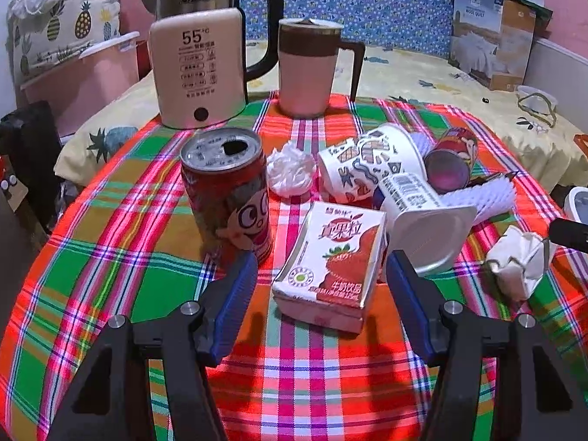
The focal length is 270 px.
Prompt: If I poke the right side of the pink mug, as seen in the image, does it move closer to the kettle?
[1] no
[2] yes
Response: 2

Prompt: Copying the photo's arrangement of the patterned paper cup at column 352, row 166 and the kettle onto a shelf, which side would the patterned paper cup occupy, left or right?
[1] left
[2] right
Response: 2

